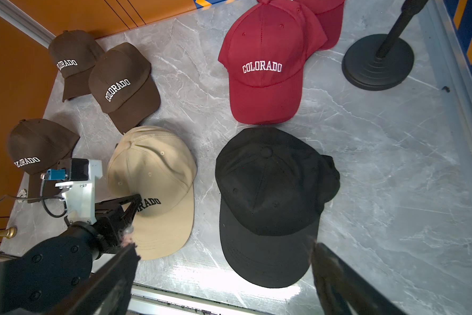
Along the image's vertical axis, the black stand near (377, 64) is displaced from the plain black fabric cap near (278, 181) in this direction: up.
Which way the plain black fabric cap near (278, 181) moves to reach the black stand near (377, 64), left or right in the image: right.
